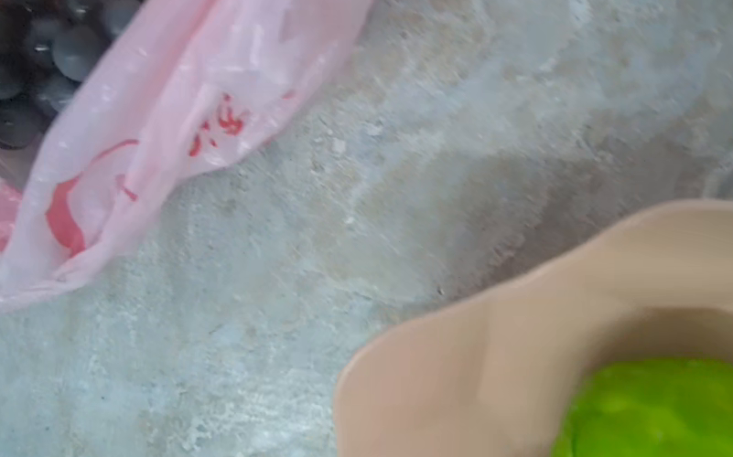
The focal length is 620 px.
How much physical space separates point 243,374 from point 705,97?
20.6 centimetres

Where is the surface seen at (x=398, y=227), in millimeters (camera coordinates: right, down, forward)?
(12, -1, 241)

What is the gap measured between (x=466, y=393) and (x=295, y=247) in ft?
0.301

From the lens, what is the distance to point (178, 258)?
10.82 inches

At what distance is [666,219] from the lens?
147mm

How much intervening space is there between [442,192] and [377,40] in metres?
0.060

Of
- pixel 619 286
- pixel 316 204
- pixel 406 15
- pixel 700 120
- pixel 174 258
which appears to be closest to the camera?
pixel 619 286

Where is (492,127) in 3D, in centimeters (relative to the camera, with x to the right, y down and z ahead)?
(4.7, -3.6, 22.4)

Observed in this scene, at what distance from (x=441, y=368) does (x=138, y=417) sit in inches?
6.66

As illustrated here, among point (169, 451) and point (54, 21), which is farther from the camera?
point (169, 451)

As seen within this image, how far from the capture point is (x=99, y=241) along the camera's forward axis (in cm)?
20.5

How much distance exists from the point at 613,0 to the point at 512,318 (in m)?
0.110

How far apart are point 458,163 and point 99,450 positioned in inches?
8.25

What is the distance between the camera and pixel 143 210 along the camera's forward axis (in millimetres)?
194

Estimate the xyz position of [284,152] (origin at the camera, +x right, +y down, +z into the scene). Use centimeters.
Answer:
(-3.4, -3.0, 25.2)

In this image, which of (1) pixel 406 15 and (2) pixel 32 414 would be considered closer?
(1) pixel 406 15

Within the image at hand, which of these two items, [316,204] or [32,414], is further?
[32,414]

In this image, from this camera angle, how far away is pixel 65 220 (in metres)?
0.200

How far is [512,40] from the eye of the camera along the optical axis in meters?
0.217

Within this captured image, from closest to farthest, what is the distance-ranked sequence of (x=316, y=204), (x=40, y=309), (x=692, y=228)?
(x=692, y=228), (x=316, y=204), (x=40, y=309)

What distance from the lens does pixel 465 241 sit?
9.18 inches

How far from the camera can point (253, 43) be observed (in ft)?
0.439

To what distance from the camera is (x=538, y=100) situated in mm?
217
